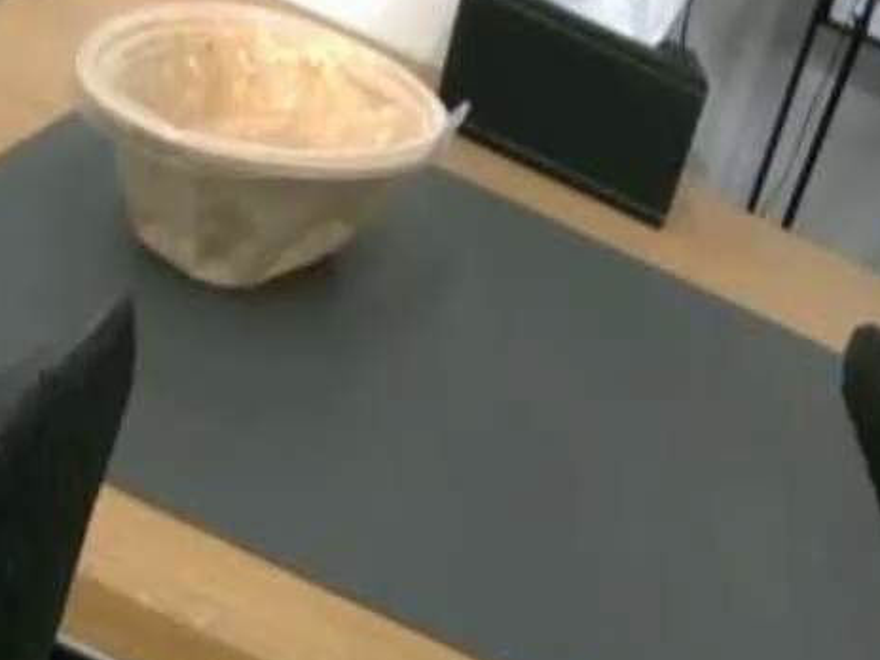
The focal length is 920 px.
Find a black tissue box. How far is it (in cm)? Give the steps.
Pixel: (598, 110)
Edges: (452, 35), (690, 146)
Size in the image = sqrt((690 - 452)**2 + (146 - 35)**2) = 263 px
Actual size ~ 19.4 cm
Distance from the camera = focal length * actual size / size in the image = 920 * 19.4 / 263 = 67.9 cm
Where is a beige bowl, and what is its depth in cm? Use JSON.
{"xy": [224, 186], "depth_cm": 38.6}
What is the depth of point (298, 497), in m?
0.345
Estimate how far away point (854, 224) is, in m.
2.880
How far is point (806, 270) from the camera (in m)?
0.781
